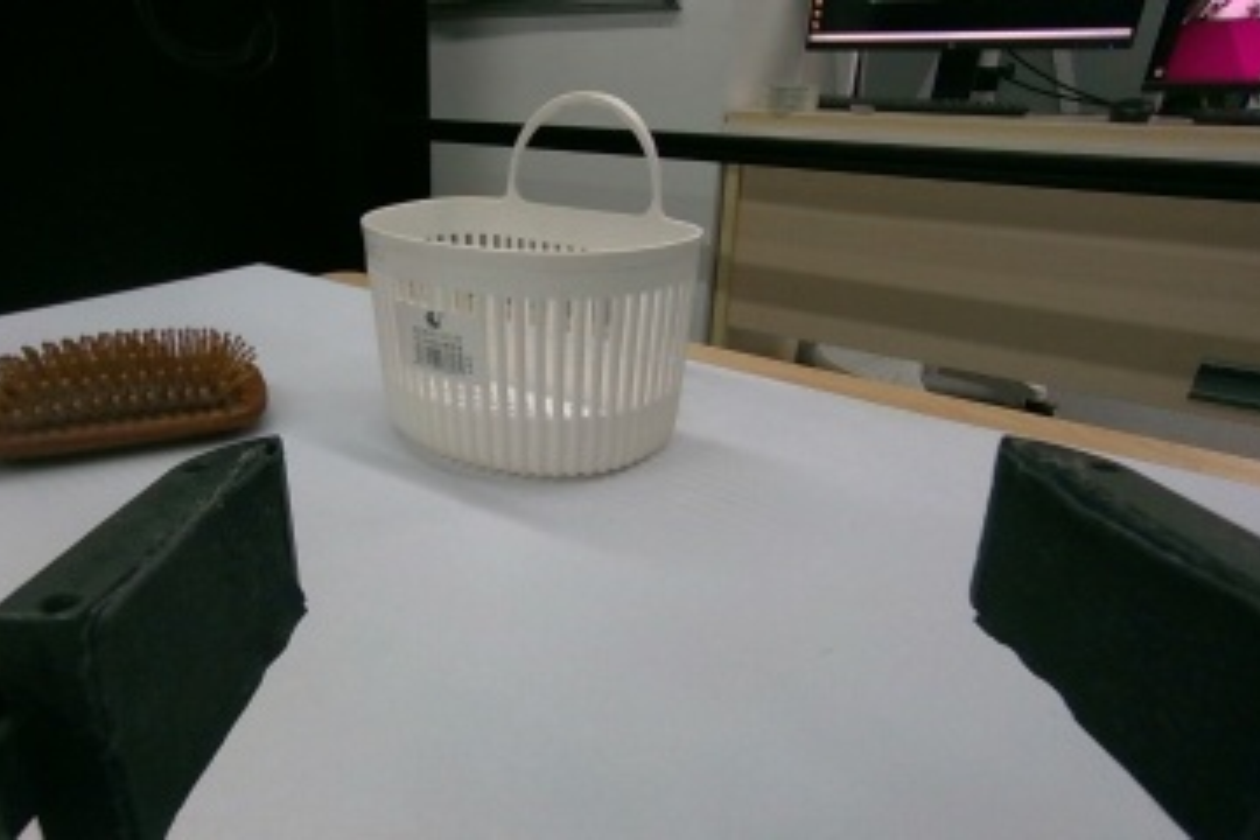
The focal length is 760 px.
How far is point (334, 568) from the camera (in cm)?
26.7
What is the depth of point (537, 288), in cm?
29.1
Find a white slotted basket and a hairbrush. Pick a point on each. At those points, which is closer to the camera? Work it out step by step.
White slotted basket: at (533, 330), depth ~ 29.9 cm
Hairbrush: at (113, 397), depth ~ 33.3 cm
Depths: 29.9 < 33.3
Answer: white slotted basket
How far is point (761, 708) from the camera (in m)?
0.21
